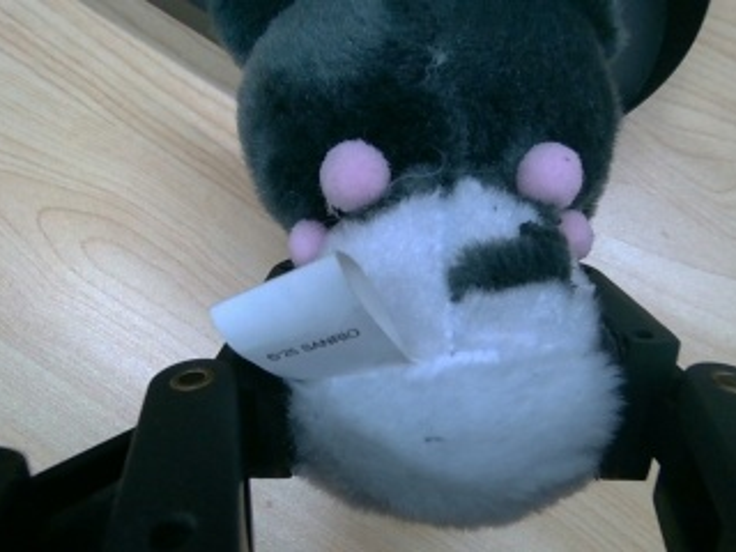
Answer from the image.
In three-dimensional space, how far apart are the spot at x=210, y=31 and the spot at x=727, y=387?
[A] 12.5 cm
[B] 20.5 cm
B
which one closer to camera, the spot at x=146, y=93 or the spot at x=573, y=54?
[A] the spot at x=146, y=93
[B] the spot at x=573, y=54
B
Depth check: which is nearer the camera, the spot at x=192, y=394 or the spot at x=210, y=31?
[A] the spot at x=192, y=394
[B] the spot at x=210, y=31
A
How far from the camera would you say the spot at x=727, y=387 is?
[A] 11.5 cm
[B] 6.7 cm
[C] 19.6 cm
B
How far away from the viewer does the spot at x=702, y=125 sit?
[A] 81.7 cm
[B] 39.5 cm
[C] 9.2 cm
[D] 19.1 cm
D
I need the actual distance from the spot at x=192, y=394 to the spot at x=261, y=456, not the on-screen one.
1.6 cm
